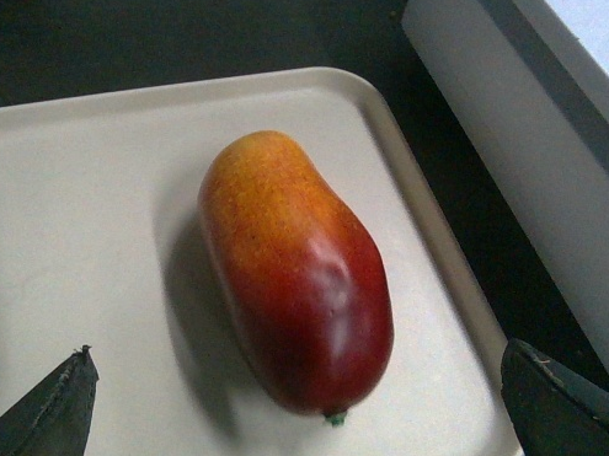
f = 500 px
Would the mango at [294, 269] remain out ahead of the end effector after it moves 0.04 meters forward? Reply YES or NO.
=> YES
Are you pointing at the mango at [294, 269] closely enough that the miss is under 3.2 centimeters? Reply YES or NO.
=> YES
